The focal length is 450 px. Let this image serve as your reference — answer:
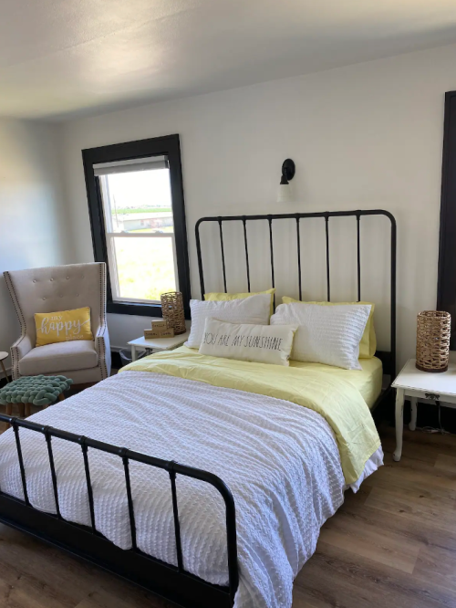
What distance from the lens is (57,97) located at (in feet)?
10.2

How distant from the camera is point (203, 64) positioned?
257 cm

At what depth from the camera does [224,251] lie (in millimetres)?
3500

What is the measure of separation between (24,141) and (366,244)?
2.98 metres

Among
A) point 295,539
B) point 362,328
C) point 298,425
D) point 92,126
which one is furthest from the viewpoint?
point 92,126

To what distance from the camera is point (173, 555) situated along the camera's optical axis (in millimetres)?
1470

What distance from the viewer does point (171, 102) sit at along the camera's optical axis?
11.3ft

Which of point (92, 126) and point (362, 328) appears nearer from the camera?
point (362, 328)

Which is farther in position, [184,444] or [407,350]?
[407,350]

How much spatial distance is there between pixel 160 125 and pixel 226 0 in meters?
1.87

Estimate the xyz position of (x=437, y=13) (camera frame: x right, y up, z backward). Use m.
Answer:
(0.94, 1.30, -2.02)

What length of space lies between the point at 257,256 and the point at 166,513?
7.15 feet

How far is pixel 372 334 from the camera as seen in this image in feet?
9.27

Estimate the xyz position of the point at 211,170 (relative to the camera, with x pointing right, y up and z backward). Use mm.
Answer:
(-129, 1018, -3424)

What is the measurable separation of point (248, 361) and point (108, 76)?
190 cm

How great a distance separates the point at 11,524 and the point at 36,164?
10.1ft

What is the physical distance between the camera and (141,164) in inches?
146

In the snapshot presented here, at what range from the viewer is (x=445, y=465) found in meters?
2.46

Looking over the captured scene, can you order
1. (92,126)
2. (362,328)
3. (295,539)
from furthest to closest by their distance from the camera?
(92,126), (362,328), (295,539)

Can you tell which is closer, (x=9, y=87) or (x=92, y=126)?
(x=9, y=87)

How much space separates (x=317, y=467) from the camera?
182 cm

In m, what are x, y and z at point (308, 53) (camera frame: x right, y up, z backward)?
(0.44, 1.38, -2.48)

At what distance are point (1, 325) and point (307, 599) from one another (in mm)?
3192
